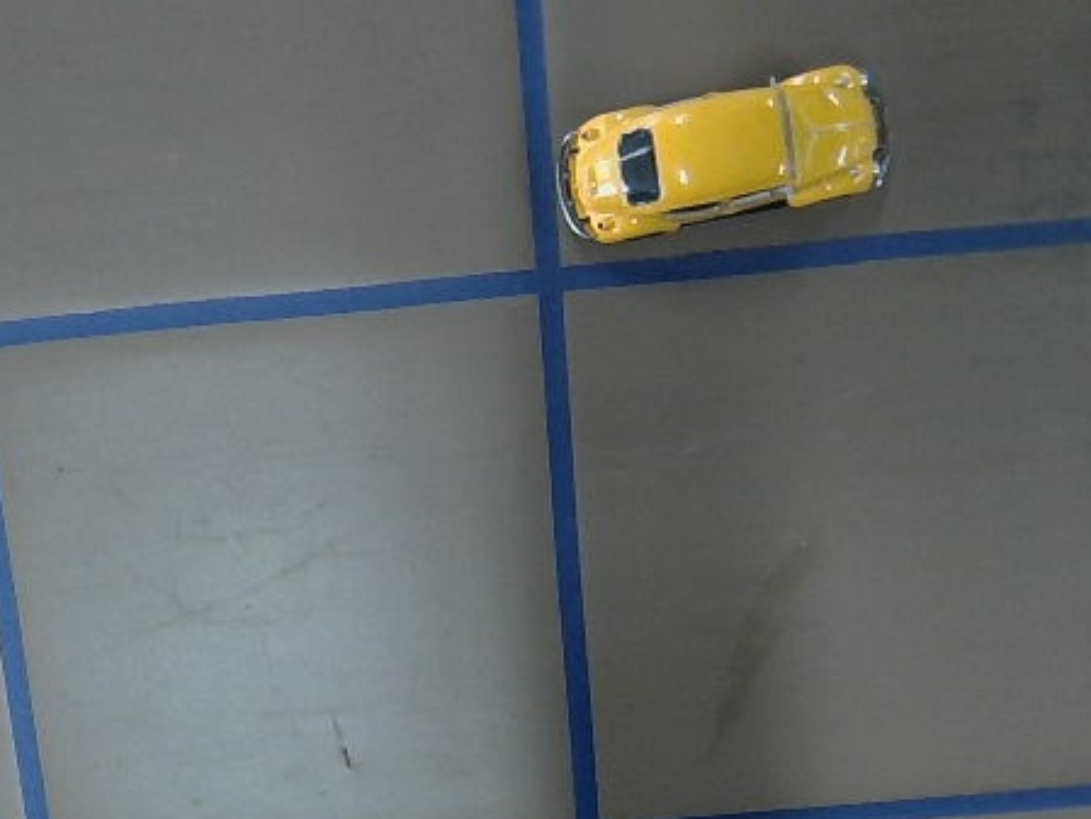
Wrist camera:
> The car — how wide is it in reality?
The real-world width of the car is close to 4.3 cm.
